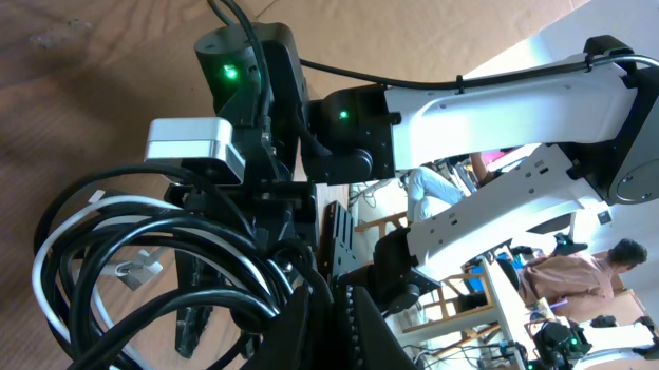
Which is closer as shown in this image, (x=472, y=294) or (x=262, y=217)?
(x=262, y=217)

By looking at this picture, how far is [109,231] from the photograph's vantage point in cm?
15.0

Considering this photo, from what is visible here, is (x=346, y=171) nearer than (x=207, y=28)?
Yes

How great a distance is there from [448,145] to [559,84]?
90 millimetres

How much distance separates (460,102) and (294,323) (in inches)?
9.37

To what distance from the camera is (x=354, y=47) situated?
0.819m

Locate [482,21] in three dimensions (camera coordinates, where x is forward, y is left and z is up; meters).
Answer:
(0.779, -0.350, 0.375)

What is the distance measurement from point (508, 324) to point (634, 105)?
1486 mm

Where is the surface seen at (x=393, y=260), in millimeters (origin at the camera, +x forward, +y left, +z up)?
(425, -79, -94)

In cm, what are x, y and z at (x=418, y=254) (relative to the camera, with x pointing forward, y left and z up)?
(40.3, -10.5, -8.2)

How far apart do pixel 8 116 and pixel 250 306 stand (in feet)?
0.930

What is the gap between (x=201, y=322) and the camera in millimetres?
203

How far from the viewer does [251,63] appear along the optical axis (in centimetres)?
22.7

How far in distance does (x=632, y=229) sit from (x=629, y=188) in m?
3.949

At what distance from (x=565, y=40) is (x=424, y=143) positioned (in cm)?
353.2

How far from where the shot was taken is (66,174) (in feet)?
0.959

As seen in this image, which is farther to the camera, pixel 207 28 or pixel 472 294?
pixel 472 294

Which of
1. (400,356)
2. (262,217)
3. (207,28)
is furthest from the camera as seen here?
(207,28)

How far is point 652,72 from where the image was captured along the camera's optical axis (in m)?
0.246

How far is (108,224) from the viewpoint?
15.5cm

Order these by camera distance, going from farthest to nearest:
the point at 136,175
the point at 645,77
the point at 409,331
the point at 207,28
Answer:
the point at 409,331, the point at 207,28, the point at 136,175, the point at 645,77

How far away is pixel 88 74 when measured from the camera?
1.172ft

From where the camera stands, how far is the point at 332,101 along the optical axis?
0.950ft
